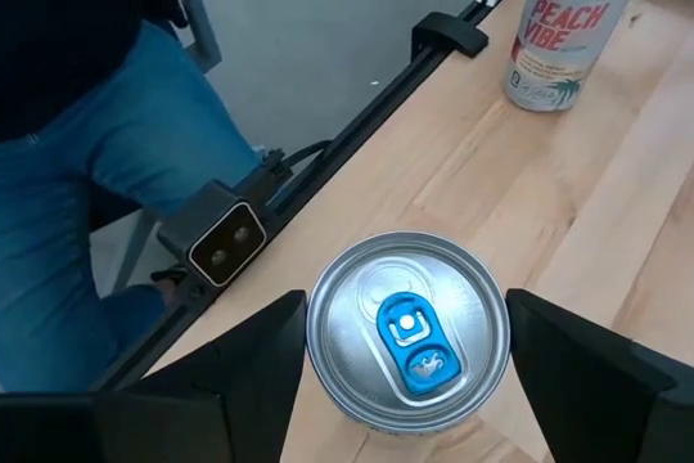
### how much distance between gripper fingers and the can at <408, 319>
Measured from the fingertips, the can at <408, 319> is 7 mm away.

